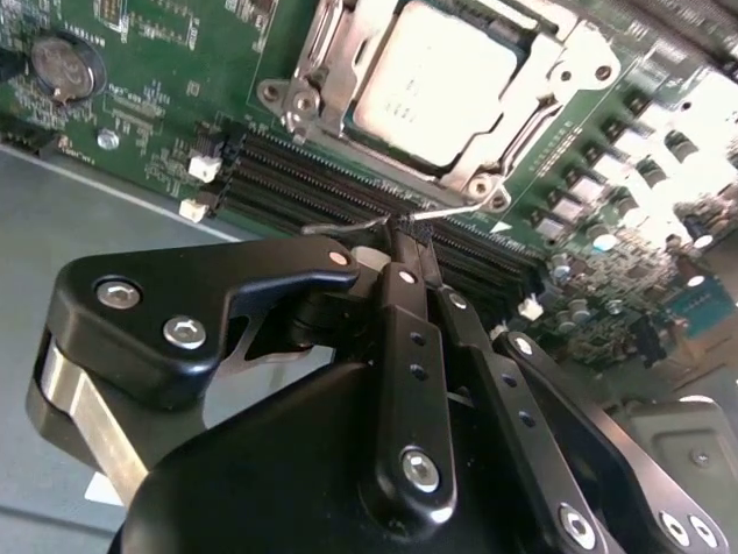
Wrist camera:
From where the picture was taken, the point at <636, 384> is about 0.226 metres away.
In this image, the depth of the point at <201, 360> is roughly 0.069 metres.
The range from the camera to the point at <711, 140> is 0.158 metres.
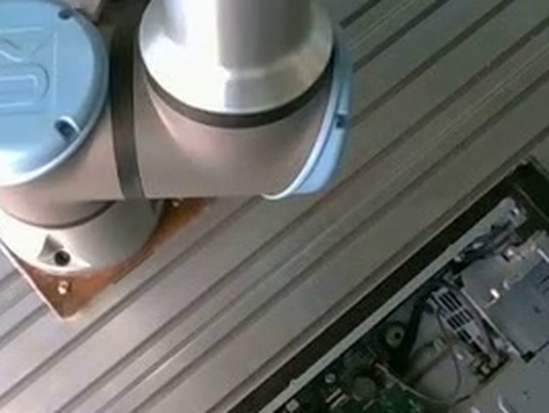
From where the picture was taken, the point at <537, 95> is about 0.765 metres away.
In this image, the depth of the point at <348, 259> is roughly 0.711 metres.
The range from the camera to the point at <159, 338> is 0.685 metres.
